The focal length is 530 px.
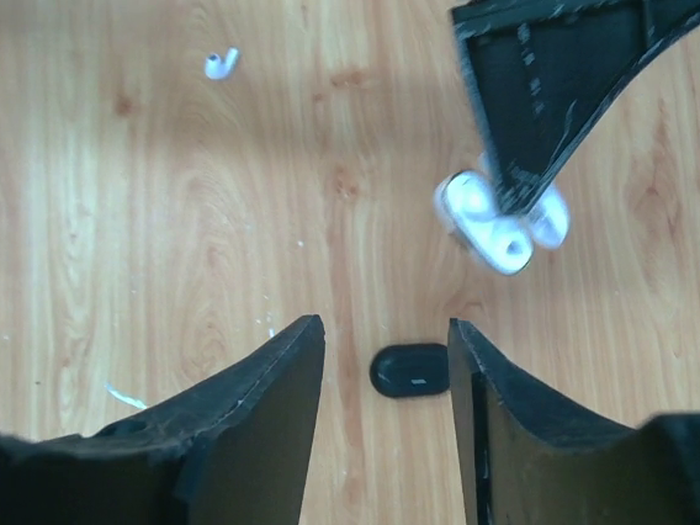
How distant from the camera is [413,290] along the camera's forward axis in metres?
0.414

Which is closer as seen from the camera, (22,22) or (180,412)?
(180,412)

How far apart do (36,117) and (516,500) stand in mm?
430

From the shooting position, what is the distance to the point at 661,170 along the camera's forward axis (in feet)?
1.486

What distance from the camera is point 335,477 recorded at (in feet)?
1.279

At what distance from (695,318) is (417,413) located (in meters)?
0.267

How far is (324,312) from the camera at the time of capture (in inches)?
15.91

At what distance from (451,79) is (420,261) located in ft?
0.519

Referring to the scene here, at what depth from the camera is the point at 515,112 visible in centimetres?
19.8

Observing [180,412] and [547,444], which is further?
[180,412]

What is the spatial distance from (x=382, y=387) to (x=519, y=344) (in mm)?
122

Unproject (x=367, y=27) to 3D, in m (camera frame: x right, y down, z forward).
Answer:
(0.016, -0.193, 0.437)

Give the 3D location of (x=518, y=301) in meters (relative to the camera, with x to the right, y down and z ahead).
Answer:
(0.139, 0.032, 0.423)

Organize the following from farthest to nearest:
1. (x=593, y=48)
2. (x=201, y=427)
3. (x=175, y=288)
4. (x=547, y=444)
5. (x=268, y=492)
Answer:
(x=175, y=288)
(x=593, y=48)
(x=268, y=492)
(x=201, y=427)
(x=547, y=444)

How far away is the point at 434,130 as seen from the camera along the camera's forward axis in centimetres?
43.2

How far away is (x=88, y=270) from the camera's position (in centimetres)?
38.9

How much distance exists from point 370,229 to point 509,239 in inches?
7.59

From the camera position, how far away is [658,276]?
1.442 ft

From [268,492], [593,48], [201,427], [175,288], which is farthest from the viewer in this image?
[175,288]

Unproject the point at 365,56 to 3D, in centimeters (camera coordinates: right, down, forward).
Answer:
(1.4, -16.8, 43.3)

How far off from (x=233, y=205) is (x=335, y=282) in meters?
0.096

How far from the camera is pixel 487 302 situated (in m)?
0.419

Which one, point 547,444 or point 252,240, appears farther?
point 252,240
